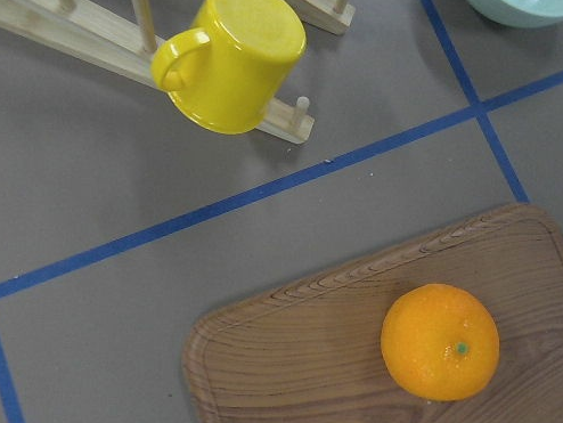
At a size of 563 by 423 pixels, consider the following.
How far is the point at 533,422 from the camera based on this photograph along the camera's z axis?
0.346 m

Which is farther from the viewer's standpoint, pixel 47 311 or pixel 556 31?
pixel 556 31

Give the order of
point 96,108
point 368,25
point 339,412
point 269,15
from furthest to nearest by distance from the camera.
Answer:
1. point 368,25
2. point 96,108
3. point 339,412
4. point 269,15

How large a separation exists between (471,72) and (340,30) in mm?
100

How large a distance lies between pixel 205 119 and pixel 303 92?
0.326 feet

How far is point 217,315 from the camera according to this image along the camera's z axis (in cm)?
33.3

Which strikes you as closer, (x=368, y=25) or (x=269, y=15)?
(x=269, y=15)

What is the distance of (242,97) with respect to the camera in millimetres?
282

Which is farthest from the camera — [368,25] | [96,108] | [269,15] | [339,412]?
[368,25]

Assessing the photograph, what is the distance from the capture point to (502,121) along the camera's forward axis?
37.7cm

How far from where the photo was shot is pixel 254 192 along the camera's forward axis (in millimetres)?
356

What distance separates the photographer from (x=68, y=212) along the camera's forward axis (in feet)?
1.132

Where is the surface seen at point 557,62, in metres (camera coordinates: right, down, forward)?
(0.205, -0.111, 0.389)

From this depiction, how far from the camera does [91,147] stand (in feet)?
1.153

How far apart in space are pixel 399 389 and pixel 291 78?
219 mm

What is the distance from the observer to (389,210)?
0.361 meters

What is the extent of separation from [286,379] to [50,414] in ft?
0.482

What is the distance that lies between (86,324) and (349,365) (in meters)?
0.168

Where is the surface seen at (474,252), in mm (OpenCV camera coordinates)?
(128, 27, 351)

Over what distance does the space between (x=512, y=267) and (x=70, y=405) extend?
0.977 feet

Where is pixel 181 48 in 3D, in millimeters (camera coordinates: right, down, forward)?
(-50, -81, 261)

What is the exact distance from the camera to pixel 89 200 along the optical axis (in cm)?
34.7
